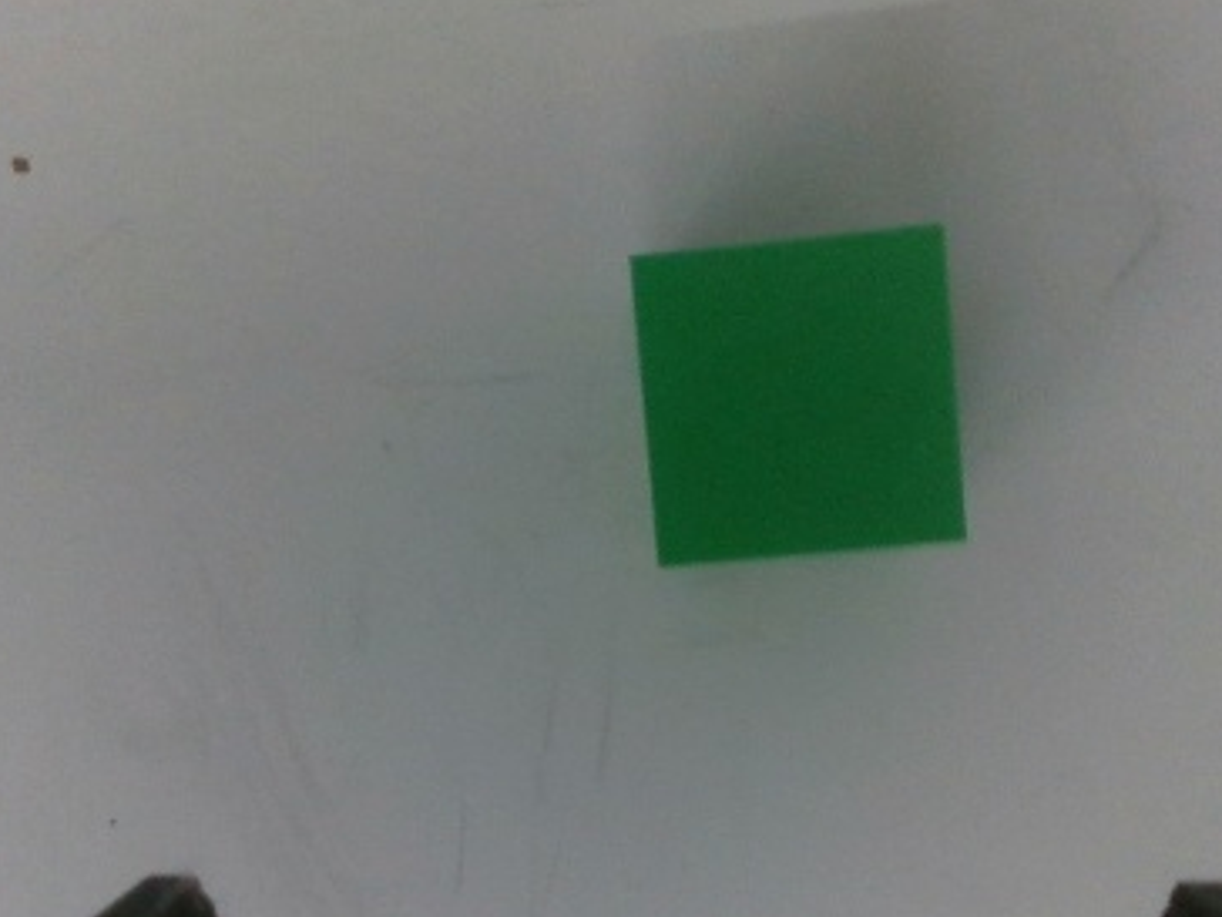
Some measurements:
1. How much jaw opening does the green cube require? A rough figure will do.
47 millimeters.
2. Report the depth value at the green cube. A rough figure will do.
232 millimeters.
